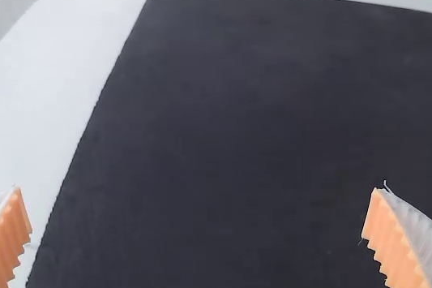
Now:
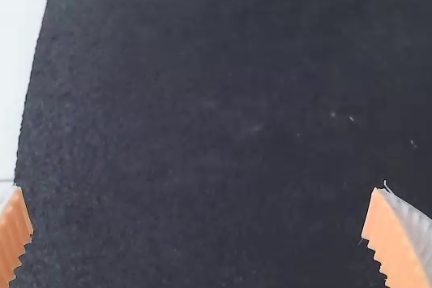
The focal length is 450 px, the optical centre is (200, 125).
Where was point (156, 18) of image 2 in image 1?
[191, 145]
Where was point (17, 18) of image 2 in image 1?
[63, 115]
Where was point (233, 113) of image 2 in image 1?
[248, 234]
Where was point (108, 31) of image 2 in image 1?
[147, 147]
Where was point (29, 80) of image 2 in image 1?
[68, 171]
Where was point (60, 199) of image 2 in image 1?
[80, 274]
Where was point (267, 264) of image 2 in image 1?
out of view
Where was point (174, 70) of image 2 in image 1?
[202, 191]
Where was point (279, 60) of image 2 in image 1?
[293, 197]
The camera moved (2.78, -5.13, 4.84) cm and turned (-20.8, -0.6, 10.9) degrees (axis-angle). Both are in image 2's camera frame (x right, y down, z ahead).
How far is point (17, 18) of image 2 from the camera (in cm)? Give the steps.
Same point in image 1: (63, 115)
Lens distortion: too large to triangulate
Depth ≈ 48.6 cm
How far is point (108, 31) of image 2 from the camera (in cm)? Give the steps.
Same point in image 1: (147, 147)
Lens distortion: too large to triangulate
Depth ≈ 44.5 cm
